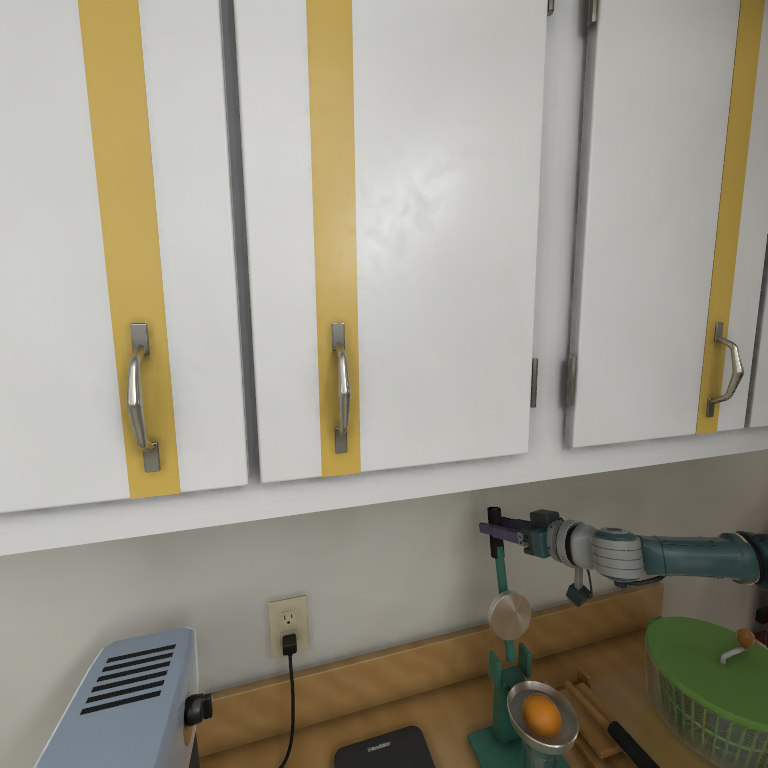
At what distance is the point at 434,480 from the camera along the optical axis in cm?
41.4

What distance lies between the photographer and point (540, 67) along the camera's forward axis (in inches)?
14.53

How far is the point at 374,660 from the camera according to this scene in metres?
0.764

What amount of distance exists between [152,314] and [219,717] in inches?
30.71

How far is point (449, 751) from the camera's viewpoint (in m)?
0.694

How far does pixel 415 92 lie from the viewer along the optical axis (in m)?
0.339

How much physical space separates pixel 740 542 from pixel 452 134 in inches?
23.35

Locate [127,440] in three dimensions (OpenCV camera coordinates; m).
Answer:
(-0.211, 0.047, 0.309)

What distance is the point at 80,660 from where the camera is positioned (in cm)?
63.0

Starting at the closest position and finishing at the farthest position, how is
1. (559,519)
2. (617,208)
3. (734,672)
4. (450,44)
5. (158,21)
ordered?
(158,21)
(450,44)
(617,208)
(559,519)
(734,672)

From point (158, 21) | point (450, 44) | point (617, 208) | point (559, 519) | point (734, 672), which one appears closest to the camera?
point (158, 21)

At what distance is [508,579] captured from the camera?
0.860m

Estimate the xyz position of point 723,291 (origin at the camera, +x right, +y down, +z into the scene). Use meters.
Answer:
(0.430, -0.117, 0.474)

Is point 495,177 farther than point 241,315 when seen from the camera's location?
Yes

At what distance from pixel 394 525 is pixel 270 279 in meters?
0.590

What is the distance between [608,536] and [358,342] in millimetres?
439

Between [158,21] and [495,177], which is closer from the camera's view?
[158,21]

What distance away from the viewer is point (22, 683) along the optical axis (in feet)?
2.001

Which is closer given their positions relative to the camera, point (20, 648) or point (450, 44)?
point (450, 44)

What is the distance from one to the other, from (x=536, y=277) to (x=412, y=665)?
2.666ft

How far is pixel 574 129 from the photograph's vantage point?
1.337ft

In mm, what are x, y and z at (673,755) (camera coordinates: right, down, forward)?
(529, 678, 684)

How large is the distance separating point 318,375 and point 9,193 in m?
0.256
